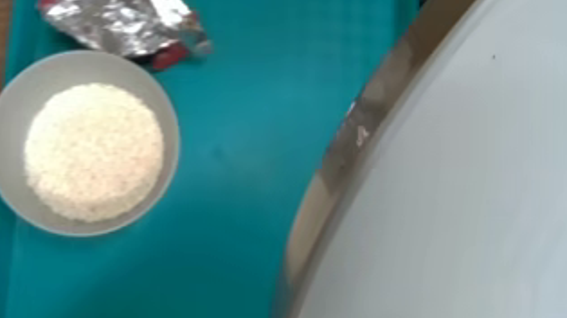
Out of the spot at pixel <267, 121> and the spot at pixel <391, 286>, the one further from the camera is the spot at pixel <267, 121>.
The camera is separated from the spot at pixel <236, 238> by 425 mm.
The depth at the spot at pixel <233, 288> is 420 mm.
Straight-line distance, the spot at pixel <294, 160> to the spot at pixel <395, 18>: 145 mm.
The spot at pixel <395, 18> has a depth from the camera of 475 mm.
Of the spot at pixel <294, 160> and the spot at pixel <564, 302>, the shallower in depth is the spot at pixel <564, 302>.
The distance from the spot at pixel <233, 288> to the spot at pixel <391, 286> is 327 mm.
